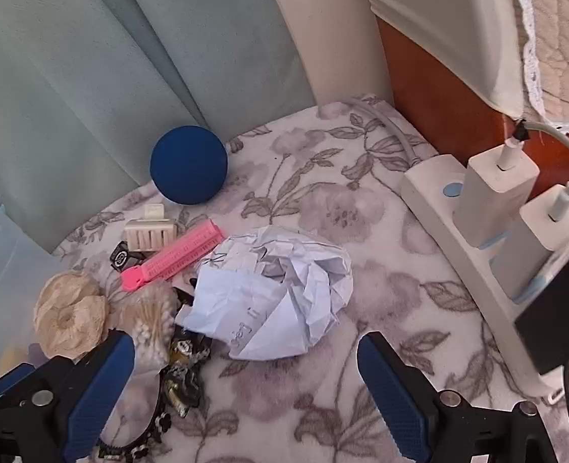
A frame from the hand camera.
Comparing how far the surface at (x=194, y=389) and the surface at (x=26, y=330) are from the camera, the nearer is the surface at (x=194, y=389).
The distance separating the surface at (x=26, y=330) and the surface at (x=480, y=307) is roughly 40.6 centimeters.
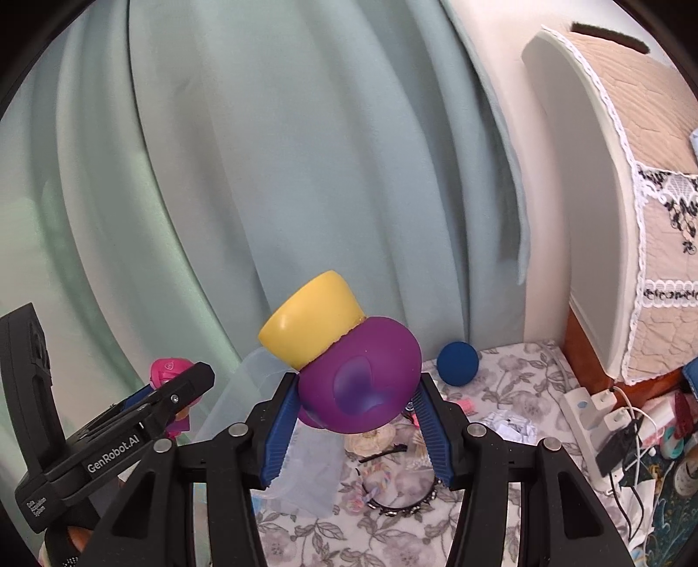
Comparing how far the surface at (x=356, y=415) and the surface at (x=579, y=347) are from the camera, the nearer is the surface at (x=356, y=415).
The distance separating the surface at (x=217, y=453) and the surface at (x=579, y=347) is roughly 51.3 centimeters.
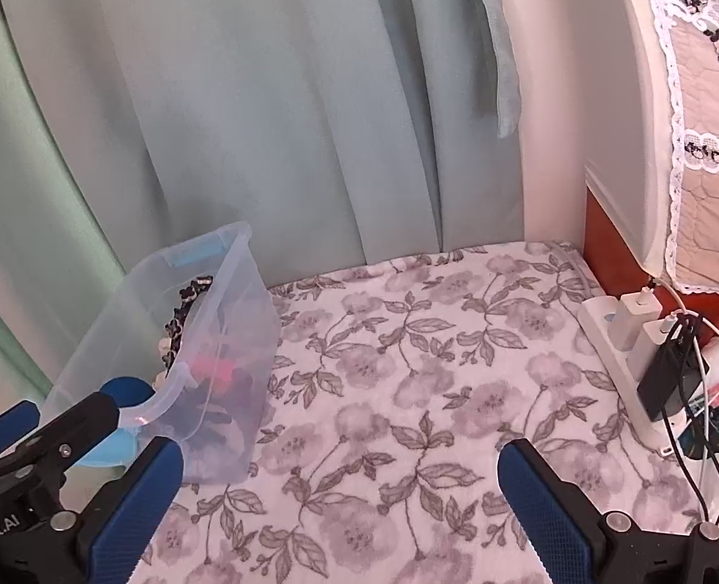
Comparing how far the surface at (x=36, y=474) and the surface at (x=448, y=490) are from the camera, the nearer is the surface at (x=36, y=474).
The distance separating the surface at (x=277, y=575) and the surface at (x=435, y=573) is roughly 13.9 centimeters.
